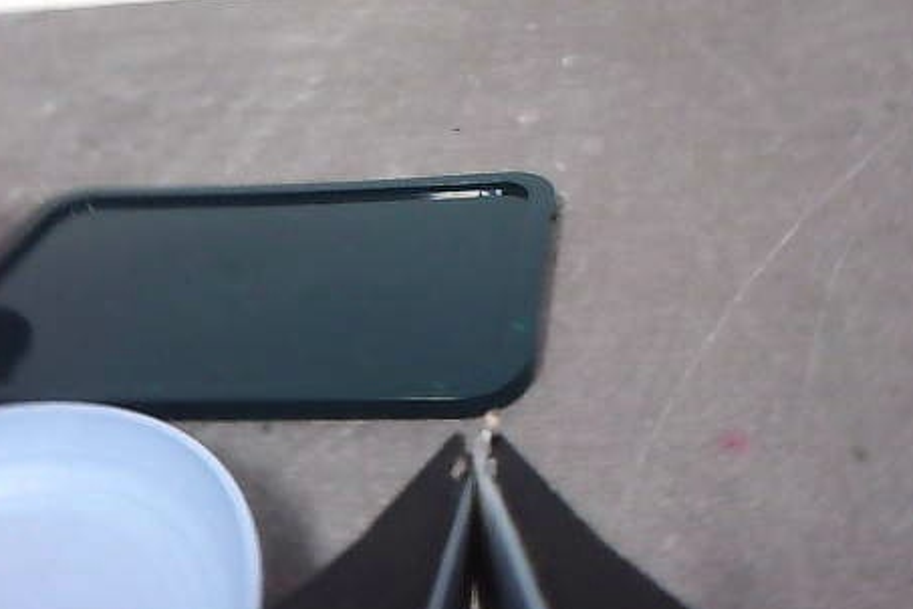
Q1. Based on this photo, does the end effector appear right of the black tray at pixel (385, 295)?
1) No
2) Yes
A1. 2)

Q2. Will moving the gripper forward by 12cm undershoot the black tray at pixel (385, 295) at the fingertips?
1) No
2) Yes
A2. 2)

